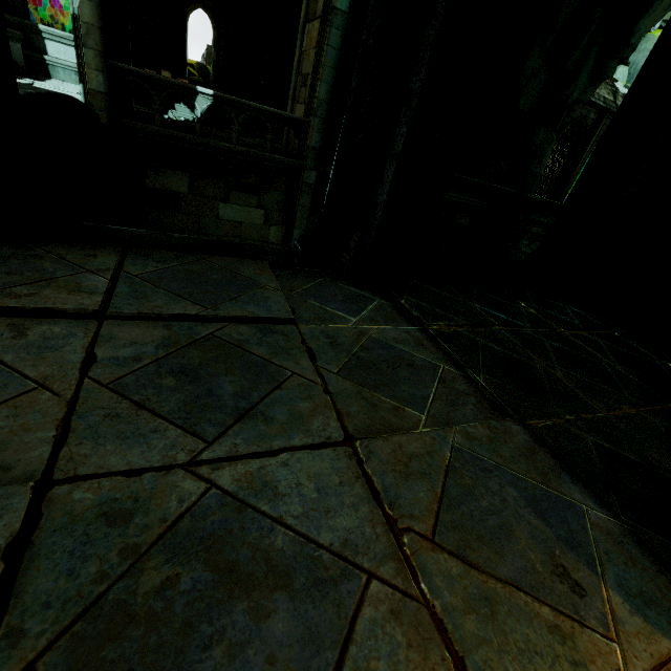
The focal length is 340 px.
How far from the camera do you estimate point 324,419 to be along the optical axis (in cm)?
145

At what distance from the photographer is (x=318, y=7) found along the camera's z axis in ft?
31.9

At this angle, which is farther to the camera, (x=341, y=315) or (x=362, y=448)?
(x=341, y=315)

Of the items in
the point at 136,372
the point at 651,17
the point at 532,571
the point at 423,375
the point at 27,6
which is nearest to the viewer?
the point at 532,571

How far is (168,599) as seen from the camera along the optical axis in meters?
0.82

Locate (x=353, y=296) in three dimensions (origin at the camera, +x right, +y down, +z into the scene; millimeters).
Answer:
(149, -319, 2721)

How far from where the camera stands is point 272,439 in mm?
1299

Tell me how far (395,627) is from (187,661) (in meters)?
0.51

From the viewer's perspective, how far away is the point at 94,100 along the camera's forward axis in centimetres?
853

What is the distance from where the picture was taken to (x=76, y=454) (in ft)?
3.50

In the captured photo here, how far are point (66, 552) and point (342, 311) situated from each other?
188 centimetres

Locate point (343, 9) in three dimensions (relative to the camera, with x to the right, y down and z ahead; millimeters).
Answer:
(216, -8922, 9195)

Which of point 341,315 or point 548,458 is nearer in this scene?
point 548,458

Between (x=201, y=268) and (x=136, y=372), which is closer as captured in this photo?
(x=136, y=372)

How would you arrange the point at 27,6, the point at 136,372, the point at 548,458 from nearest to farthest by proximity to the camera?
the point at 136,372 < the point at 548,458 < the point at 27,6

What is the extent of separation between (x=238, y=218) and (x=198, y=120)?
2941mm

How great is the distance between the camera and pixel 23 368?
1.29 m

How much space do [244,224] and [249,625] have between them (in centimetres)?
1217

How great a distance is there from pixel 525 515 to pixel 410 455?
45 cm

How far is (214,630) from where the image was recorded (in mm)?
796

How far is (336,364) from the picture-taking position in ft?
5.97

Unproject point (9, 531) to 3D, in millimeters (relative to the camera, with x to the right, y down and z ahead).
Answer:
(-805, 484, 830)

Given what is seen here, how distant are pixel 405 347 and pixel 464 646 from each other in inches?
58.6
